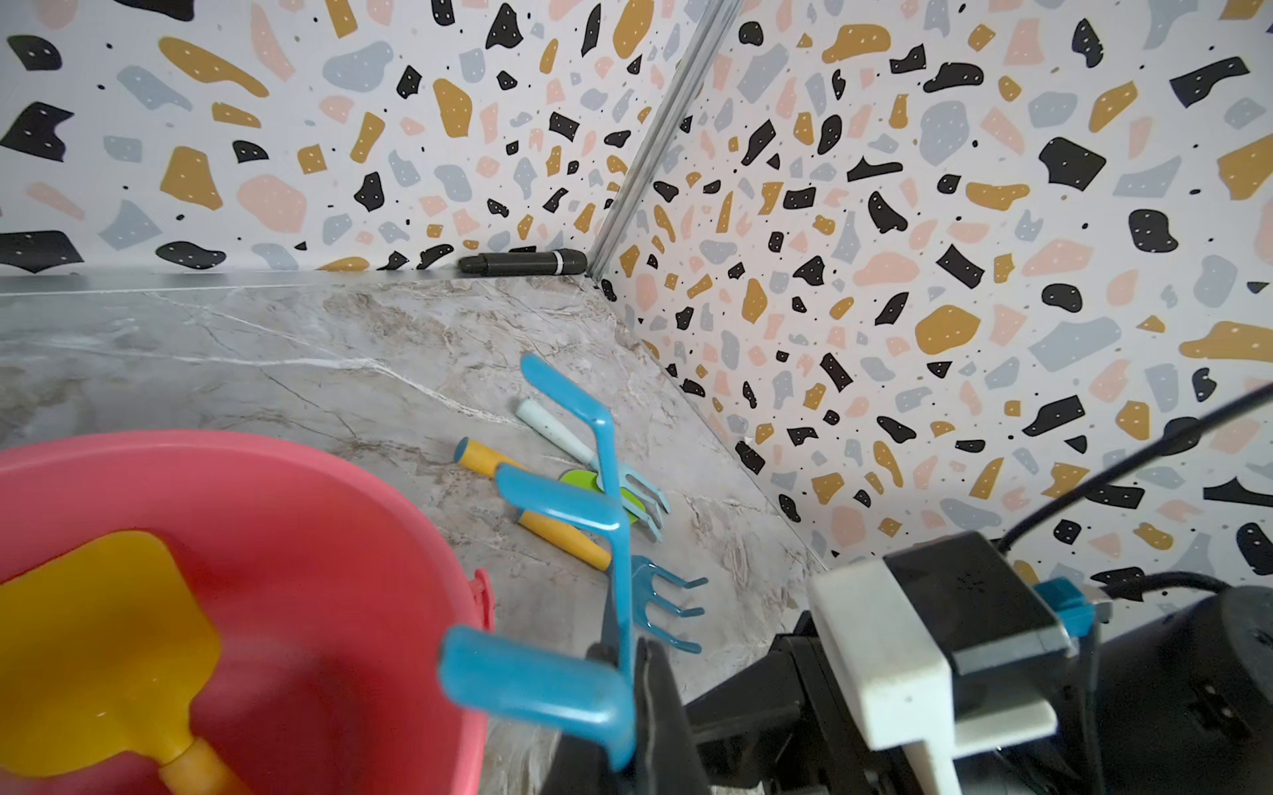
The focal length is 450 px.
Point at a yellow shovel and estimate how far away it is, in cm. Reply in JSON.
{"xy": [108, 636], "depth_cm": 18.6}
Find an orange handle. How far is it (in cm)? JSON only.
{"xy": [201, 766], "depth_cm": 20.6}
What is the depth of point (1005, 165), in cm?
49.7
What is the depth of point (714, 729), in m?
0.163
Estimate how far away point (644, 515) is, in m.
0.500
